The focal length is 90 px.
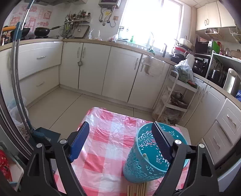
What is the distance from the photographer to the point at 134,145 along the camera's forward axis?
0.155 metres

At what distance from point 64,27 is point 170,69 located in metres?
1.942

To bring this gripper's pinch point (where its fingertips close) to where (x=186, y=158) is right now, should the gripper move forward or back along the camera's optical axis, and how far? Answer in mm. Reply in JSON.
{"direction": "back", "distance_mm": 77}

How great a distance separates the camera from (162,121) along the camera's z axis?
1040 mm

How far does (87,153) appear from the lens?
0.783 feet

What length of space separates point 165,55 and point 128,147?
167.0 centimetres

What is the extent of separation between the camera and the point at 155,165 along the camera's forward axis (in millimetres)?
210

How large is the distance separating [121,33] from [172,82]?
1226 mm

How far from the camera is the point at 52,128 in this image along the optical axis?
2.207ft

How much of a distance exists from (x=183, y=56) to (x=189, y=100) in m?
0.646

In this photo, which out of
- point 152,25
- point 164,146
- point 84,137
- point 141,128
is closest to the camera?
point 164,146

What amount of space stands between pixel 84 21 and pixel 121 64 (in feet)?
3.958

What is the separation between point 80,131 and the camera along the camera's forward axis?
0.091 m

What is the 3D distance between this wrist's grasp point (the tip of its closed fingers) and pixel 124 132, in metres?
0.251

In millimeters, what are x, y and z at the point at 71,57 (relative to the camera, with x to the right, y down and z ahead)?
(-667, -552, 1055)

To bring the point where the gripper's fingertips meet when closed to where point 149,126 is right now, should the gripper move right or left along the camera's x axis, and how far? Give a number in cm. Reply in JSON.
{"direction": "right", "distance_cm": 7.2}

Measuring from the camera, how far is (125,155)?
10.54 inches

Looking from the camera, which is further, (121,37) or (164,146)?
(121,37)

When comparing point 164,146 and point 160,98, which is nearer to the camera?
point 164,146

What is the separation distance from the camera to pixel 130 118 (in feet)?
1.452

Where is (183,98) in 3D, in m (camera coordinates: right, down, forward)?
(0.782, 0.011, 0.958)

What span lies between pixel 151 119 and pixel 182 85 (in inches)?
24.84

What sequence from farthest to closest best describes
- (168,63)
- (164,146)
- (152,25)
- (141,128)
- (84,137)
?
(152,25), (168,63), (141,128), (84,137), (164,146)

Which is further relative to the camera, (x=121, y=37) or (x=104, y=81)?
(x=121, y=37)

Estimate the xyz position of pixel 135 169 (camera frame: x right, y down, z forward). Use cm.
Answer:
(3.2, 14.8, 14.7)

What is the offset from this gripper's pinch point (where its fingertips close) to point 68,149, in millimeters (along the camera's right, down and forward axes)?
(-46, 11, -66)

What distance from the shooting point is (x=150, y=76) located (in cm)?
106.2
